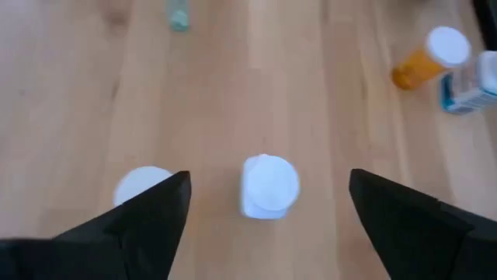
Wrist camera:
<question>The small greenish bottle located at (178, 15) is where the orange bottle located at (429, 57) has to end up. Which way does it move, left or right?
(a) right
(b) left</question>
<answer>(b) left</answer>
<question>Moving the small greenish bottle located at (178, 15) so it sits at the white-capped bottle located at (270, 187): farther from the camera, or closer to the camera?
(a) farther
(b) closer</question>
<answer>(b) closer</answer>
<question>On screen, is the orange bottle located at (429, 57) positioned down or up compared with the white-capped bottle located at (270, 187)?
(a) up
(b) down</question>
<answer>(a) up</answer>
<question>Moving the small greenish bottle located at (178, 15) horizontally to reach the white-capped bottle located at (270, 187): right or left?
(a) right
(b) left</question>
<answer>(a) right</answer>
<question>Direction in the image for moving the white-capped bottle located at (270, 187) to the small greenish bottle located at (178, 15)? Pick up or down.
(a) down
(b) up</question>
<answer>(b) up</answer>
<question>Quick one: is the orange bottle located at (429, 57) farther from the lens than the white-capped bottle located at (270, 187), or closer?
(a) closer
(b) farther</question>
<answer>(b) farther</answer>
